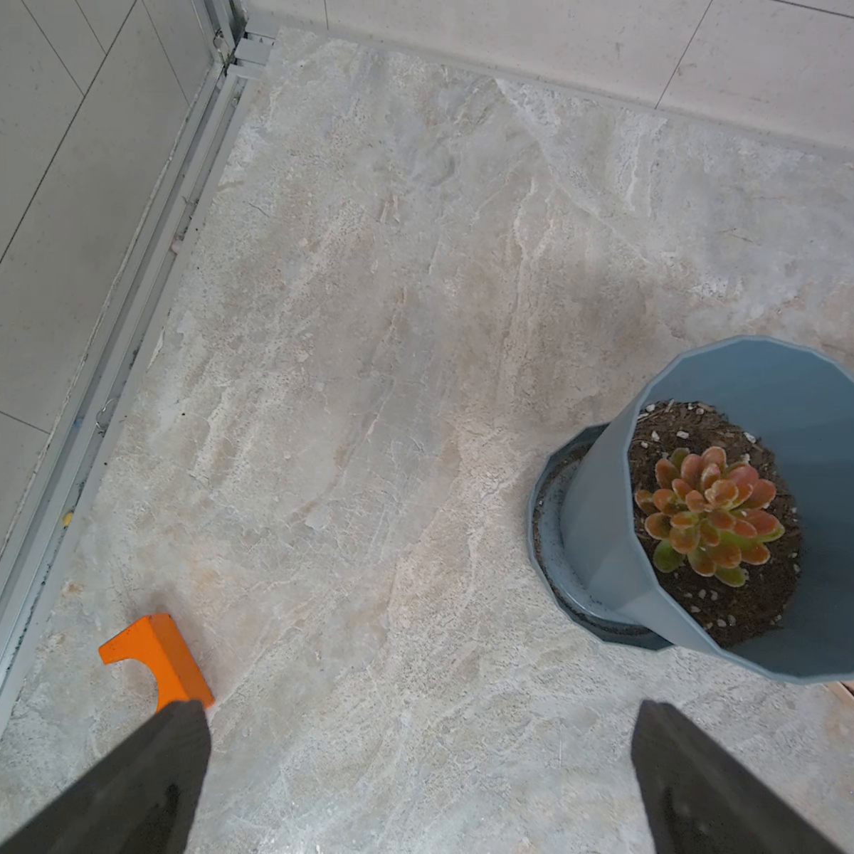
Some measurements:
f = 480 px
[request] Along the direction of approach, how far does the succulent at 709,520 lie ahead of the tips? [cm]
[reply] 12.7cm.
[request] From the camera, how far is the orange block? [cm]
[reply] 26.1cm.
[request] what sideways move puts the gripper in line with the succulent at 709,520? [cm]
[reply] 13.8cm to the right.
[request] How far forward of the tool tip is the blue-grey pot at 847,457, along the tool axis? [cm]
[reply] 14.5cm.
[request] Relative to the gripper, is the orange block on the left?
[reply] Yes.
